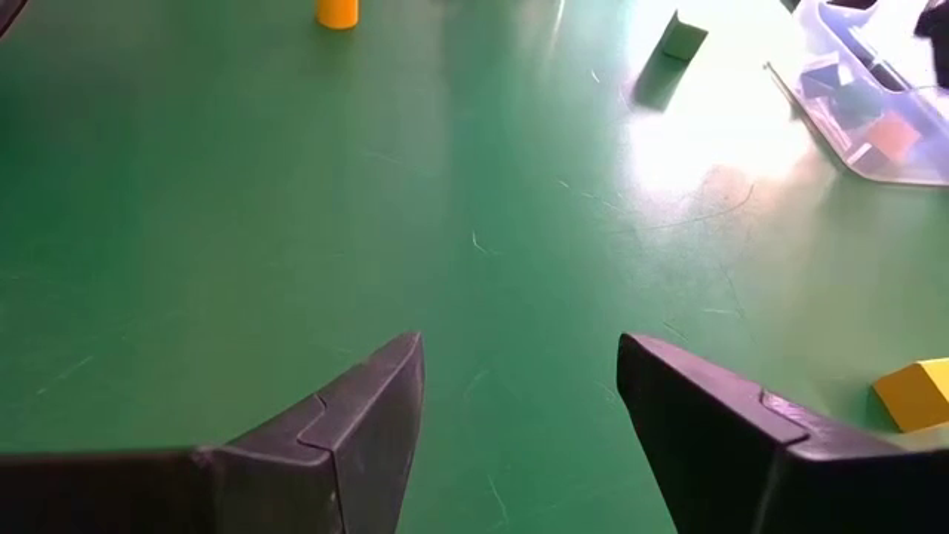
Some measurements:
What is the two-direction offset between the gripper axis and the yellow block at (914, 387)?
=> 21.7 cm right, 9.4 cm down
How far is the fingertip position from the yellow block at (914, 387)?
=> 26.7 cm
